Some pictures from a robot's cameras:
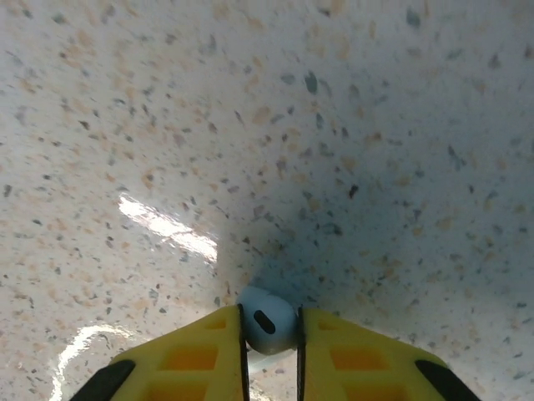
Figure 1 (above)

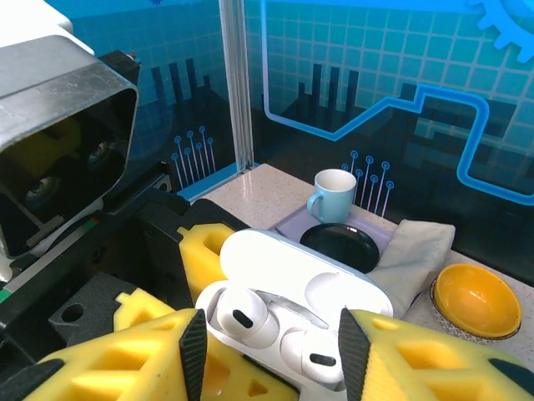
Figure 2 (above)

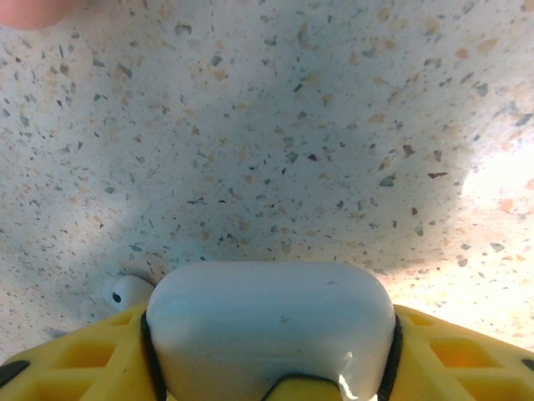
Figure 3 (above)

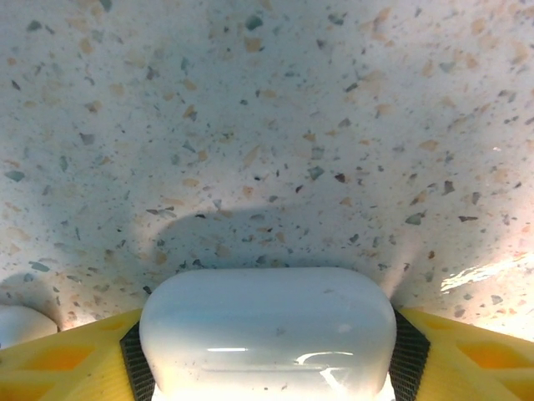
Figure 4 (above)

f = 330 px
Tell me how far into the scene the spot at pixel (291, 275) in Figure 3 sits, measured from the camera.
around 7.5 centimetres
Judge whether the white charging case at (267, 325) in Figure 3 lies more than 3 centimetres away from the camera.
yep
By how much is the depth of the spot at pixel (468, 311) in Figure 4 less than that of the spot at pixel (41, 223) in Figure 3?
4.9 centimetres
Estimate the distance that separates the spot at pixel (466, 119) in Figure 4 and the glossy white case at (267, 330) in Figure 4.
around 6.0 centimetres
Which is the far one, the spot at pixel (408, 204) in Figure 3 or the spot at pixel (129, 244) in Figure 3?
the spot at pixel (129, 244) in Figure 3
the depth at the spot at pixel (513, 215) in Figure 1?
around 8.2 centimetres
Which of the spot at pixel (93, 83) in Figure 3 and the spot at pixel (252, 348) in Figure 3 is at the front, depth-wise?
the spot at pixel (252, 348) in Figure 3
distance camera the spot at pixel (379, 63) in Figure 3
around 7.3 centimetres
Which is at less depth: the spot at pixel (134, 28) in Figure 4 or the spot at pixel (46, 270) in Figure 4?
the spot at pixel (134, 28) in Figure 4
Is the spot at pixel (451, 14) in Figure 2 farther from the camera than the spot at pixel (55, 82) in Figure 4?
yep
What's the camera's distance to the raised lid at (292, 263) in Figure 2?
around 10.7 centimetres
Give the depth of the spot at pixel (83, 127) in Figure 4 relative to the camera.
around 6.9 centimetres
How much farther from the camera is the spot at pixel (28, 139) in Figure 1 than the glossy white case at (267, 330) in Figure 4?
2.3 centimetres
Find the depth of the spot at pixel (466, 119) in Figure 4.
around 6.5 centimetres
